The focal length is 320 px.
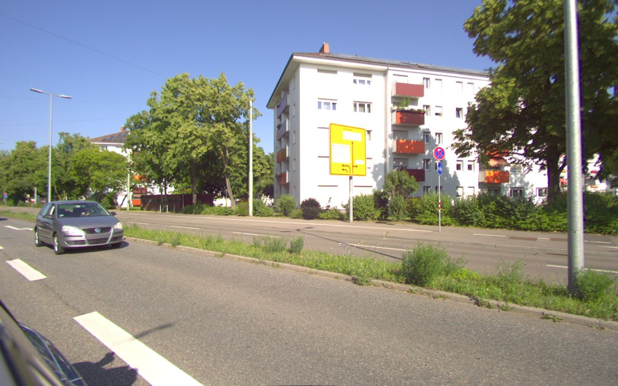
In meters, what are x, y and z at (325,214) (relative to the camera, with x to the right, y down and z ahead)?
(1.43, 1.48, 22.06)

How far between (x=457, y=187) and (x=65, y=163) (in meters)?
60.7

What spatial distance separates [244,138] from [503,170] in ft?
89.5

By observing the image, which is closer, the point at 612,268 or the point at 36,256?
the point at 612,268

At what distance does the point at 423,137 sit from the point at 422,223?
56.1 feet

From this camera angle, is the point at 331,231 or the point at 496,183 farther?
the point at 496,183

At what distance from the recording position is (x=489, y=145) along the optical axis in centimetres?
2003

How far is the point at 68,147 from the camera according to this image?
57.0 meters

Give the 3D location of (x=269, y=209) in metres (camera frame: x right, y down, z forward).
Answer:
(-2.82, 1.44, 26.35)

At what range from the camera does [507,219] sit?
15.0m

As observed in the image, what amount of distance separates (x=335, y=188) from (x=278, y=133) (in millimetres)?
11896

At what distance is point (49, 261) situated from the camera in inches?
321

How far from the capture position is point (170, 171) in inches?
1185

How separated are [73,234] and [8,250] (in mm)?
2730

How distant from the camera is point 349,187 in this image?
30.4 metres

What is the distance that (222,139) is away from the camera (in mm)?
25874

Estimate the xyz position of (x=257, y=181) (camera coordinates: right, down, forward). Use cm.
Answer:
(-431, -97, 3000)

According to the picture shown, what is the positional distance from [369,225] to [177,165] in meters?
19.4

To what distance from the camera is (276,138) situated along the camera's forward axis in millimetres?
38951

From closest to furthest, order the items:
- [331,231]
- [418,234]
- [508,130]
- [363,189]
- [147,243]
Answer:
[147,243]
[418,234]
[331,231]
[508,130]
[363,189]

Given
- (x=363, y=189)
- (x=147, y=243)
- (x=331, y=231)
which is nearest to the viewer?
(x=147, y=243)

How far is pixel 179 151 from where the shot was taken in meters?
26.5
